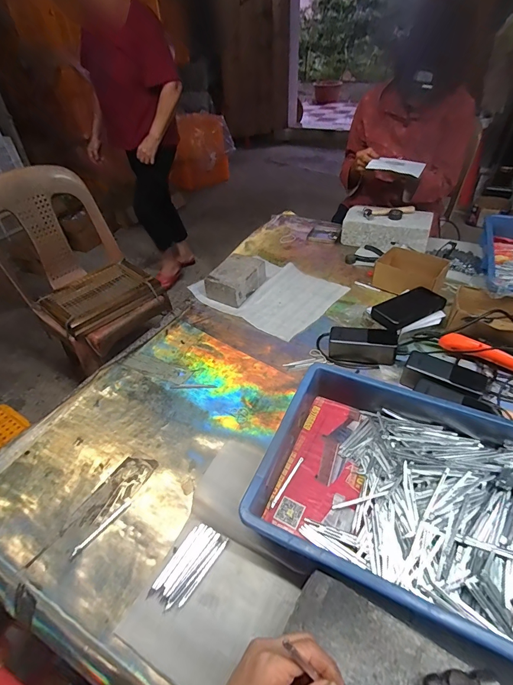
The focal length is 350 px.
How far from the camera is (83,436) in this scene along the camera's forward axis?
594 millimetres

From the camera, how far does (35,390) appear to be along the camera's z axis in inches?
52.37

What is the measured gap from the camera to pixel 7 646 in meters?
0.592

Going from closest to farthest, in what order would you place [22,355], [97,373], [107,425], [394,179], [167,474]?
[167,474] < [107,425] < [97,373] < [394,179] < [22,355]

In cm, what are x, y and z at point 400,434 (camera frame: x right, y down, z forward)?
(22.8, 14.6, 54.8)

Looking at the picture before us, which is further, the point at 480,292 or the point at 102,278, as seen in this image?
the point at 102,278

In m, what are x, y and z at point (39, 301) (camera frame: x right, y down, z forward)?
(-0.683, -0.128, 1.088)

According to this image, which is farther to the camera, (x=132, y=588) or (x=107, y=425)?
(x=107, y=425)

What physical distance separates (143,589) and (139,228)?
81.42 inches

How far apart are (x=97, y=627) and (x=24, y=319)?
154.0 centimetres

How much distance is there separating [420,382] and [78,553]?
583 mm

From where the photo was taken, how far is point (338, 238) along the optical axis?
107.7 centimetres

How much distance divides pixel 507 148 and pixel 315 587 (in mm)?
2574

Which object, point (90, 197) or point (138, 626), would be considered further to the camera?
point (90, 197)

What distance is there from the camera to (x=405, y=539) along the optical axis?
1.416ft

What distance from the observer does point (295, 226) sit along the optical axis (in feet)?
3.833

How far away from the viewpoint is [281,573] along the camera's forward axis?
1.431 feet

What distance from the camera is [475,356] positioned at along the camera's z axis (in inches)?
27.12

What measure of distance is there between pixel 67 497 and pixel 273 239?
0.886m

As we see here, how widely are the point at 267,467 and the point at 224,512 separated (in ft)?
0.306

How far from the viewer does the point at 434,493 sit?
1.527 ft

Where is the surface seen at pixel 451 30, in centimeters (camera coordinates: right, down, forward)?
(51.8, -82.8, 91.6)

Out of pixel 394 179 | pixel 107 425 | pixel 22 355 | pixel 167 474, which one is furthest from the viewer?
pixel 22 355
